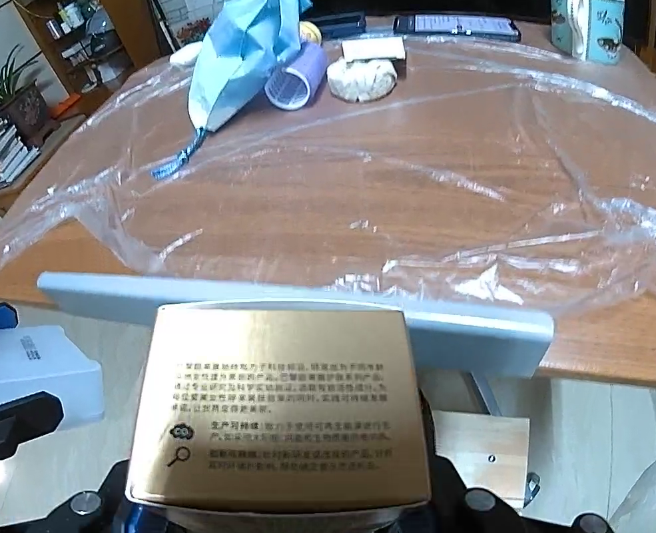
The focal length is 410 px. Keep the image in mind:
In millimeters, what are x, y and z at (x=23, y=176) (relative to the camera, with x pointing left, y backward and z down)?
(1195, -1292, -412)

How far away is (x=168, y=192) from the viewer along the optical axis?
28.7cm

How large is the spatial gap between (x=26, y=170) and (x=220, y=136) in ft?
5.022

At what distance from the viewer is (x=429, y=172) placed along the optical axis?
242mm

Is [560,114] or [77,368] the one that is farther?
[560,114]

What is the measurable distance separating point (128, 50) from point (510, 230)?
75.87 inches

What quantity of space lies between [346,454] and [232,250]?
17.7cm

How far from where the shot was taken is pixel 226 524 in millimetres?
72

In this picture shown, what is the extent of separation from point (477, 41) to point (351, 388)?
16.87 inches

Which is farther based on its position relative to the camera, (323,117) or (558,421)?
(558,421)

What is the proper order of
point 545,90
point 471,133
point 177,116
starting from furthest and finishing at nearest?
point 177,116
point 545,90
point 471,133

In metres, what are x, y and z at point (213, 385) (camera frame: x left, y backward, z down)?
(0.023, -0.077, 0.023)

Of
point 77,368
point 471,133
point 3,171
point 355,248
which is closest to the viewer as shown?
point 77,368

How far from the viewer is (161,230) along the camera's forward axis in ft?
0.848

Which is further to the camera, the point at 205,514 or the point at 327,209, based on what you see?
the point at 327,209

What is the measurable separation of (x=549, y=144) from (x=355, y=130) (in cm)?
13.8

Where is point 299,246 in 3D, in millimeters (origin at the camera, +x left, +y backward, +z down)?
(15, -222, -11)

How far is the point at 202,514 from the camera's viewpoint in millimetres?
64

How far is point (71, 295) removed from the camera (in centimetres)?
22.2

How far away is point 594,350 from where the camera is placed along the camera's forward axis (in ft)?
0.516

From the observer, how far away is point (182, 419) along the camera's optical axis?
71 millimetres

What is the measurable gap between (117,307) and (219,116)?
18.1cm

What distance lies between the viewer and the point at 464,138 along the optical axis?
0.260 meters
